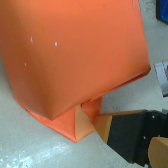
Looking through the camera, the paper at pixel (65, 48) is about 4.9 inches away.
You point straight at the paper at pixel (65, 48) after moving 0.0 inches right and 1.7 inches up.
